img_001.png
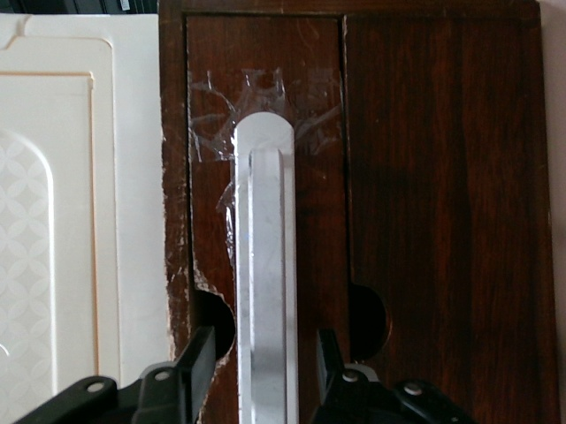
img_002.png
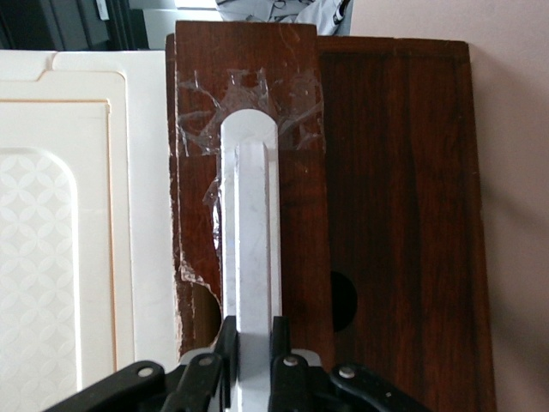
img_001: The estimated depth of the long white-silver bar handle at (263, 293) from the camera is 155mm.
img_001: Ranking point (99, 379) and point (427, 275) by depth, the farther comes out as point (427, 275).
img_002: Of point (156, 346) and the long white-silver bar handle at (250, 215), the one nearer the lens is the long white-silver bar handle at (250, 215).
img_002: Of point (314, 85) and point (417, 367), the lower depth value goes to point (314, 85).
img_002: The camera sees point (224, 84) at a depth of 180mm.
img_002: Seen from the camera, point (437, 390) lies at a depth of 226mm.
